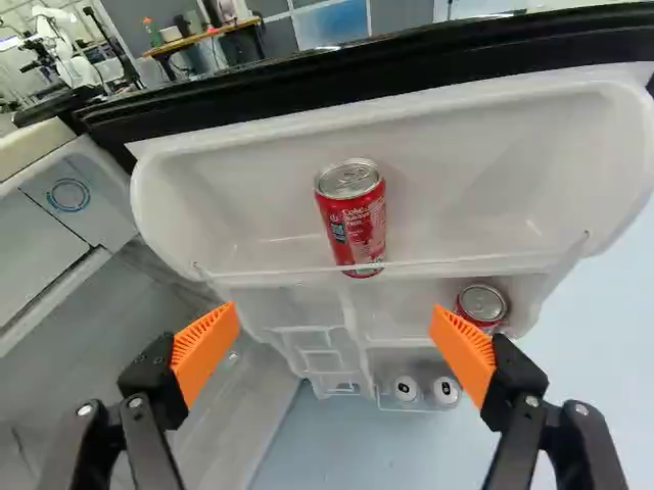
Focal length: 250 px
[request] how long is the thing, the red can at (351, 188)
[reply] 9.0 cm.
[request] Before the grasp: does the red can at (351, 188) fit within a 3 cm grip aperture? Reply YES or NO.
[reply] NO.
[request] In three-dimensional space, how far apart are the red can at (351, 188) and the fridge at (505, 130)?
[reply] 13.1 cm.
